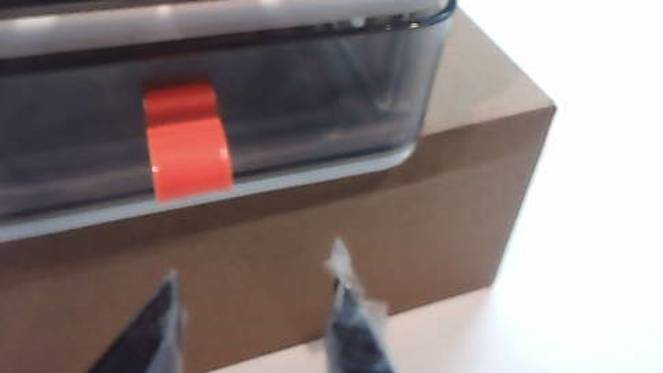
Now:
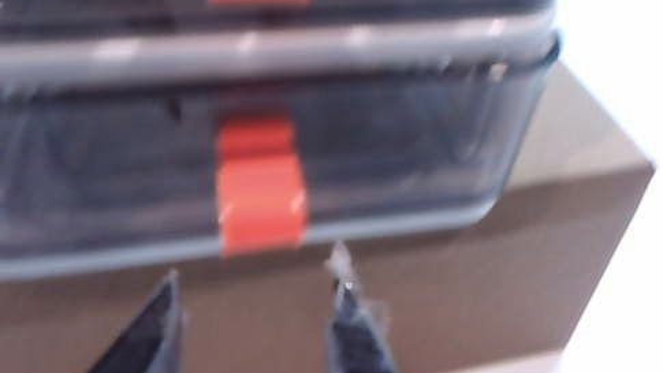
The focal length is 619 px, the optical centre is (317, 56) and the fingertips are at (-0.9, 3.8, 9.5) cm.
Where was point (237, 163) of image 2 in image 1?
[165, 125]
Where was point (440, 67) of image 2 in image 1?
[351, 27]
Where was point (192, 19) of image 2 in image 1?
out of view
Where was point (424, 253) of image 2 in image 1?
[353, 200]
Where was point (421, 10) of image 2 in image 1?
out of view
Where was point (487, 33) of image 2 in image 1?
out of view
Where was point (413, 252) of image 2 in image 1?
[342, 199]
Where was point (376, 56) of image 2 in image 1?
[290, 20]
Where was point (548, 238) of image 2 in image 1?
[467, 177]
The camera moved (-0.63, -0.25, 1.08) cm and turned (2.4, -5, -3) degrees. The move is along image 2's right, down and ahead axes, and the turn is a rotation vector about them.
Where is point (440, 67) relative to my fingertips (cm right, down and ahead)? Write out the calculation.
In image 1: (351, 27)
Lens distortion: small
With the camera's turn undone = (351, 27) rotated by (-2.4, 5, 3) degrees = (406, 56)
Shift in x = 406 − 440 = -34 px
Pixels from centre = 406 − 317 = 89 px
Depth = (focal length × move right − pixels from centre × move ahead) / shift = (619 × (-0.63) − 89 × 1.08) / (-34) = (-389.97 − 96.12) / (-34) = -486.09 / (-34) = 14.3 cm
Right of the camera = (x − centre x) × depth / focal length = (440 − 317) × 14.3 / 619 = 2.8 cm
Down from the camera = (y − centre y) × depth / focal length = (67 − 56) × 14.3 / 619 = 0.3 cm
Offset = (right, down, depth) − fingertips = (2.8, 0.3, 14.3) − (-0.9, 3.8, 9.5) = (3.7, -3.5, 4.8) cm
Is that point where the fingertips would close? no
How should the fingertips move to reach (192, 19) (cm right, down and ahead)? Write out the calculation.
In image 1: out of view, so can't triangulate
Estimated depth ≈ 12.0 cm
Right of the camera = (x − centre x) × depth / focal length = (192 − 317) × 12.0 / 619 = -2.4 cm
Down from the camera = (y − centre y) × depth / focal length = (19 − 56) × 12.0 / 619 = -0.7 cm
Offset = (right, down, depth) − fingertips = (-2.4, -0.7, 12.0) − (-0.9, 3.8, 9.5) = (-1.5, -4.5, 2.5) cm
Is that point where the fingertips would close? no
